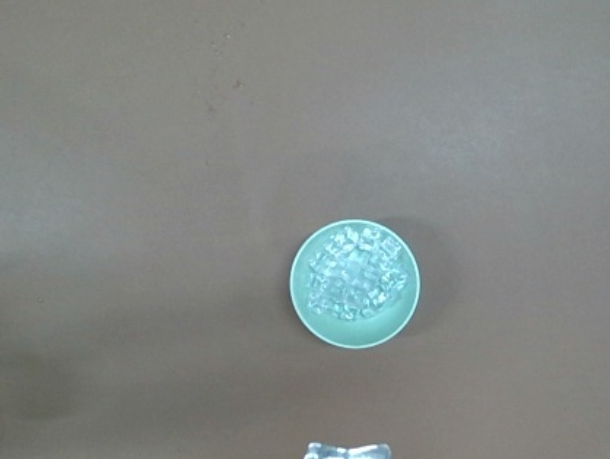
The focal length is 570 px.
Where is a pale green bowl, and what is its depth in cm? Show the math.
Location: (371, 332)
Edge pixels: (309, 238), (401, 330)
Apparent span = sqrt((401 - 309)**2 + (330 - 238)**2) = 130 px
Real span ~ 13.6 cm
Distance = focal length * real span / apparent span = 570 * 13.6 / 130 = 59.6 cm
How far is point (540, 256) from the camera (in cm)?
62.7
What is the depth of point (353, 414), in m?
0.66
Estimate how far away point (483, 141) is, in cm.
60.6
